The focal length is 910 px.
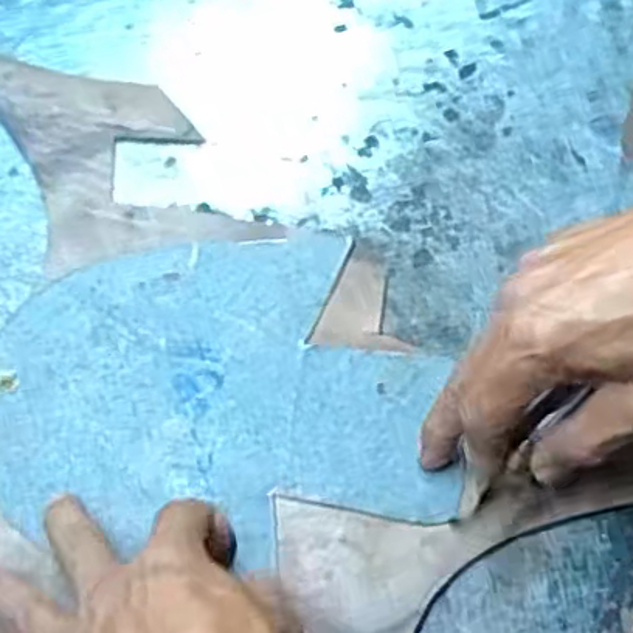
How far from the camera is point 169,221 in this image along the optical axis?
0.474m

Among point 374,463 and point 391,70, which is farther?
point 391,70

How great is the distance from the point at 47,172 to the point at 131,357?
12.7cm

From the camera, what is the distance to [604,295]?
319 mm

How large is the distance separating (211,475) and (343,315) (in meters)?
0.100

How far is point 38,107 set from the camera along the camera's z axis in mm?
514

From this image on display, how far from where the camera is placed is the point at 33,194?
1.599 ft

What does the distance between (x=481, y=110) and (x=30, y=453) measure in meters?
0.298

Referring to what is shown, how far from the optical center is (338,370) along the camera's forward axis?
0.430 meters

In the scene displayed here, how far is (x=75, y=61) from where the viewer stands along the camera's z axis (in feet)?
1.758

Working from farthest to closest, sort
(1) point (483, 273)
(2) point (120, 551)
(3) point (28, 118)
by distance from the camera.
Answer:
1. (3) point (28, 118)
2. (1) point (483, 273)
3. (2) point (120, 551)

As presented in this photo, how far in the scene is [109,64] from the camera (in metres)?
0.534

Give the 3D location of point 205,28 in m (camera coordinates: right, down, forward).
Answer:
(-0.068, -0.176, 0.548)

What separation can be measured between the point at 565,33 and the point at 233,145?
206 mm

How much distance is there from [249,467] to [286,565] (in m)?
0.046

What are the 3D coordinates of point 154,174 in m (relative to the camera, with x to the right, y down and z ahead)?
(-0.088, -0.077, 0.488)

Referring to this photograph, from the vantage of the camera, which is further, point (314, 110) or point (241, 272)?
point (314, 110)

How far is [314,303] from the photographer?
44.7 cm

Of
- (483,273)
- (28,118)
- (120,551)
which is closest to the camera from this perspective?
(120,551)

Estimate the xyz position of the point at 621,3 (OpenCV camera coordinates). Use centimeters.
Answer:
(18.0, -18.5, 52.7)

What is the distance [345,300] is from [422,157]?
101 mm

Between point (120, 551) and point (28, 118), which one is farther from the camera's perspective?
point (28, 118)

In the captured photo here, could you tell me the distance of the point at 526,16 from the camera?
0.533 m
